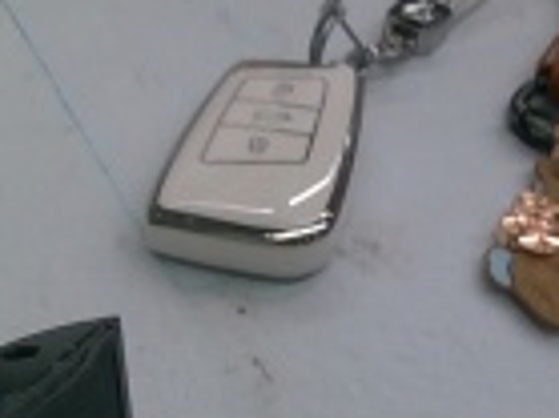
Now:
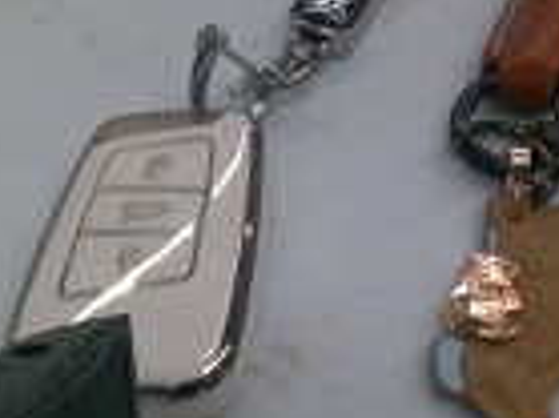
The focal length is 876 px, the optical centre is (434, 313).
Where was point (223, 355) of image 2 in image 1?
[325, 221]
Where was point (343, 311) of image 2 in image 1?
[415, 223]
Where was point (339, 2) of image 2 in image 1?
[427, 10]
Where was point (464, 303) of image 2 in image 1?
[513, 226]
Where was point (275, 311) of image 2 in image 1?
[360, 215]
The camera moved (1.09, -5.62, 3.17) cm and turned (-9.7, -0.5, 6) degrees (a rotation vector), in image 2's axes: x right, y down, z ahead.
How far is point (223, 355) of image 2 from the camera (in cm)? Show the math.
Match in image 1: (325, 221)
Lens distortion: small
With the camera's turn undone = (325, 221) rotated by (9.7, 0.5, -6) degrees = (312, 79)
Parallax in y = 79 - 355 = -276 px
Pixels from centre = 79 - 313 = -234 px
Depth = (focal length · move down - pixels from centre · move ahead) / parallax = (876 · (-5.62) - (-234) · 3.17) / (-276) = (-4923.12 - (-741.78)) / (-276) = -4181.34 / (-276) = 15.1 cm
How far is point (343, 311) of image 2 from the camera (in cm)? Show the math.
Match in image 1: (415, 223)
Lens distortion: small
With the camera's turn undone = (415, 223) rotated by (9.7, 0.5, -6) degrees = (405, 71)
Parallax in y = 71 - 311 = -240 px
Pixels from centre = 71 - 313 = -242 px
Depth = (focal length · move down - pixels from centre · move ahead) / parallax = (876 · (-5.62) - (-242) · 3.17) / (-240) = (-4923.12 - (-767.14)) / (-240) = -4155.98 / (-240) = 17.3 cm
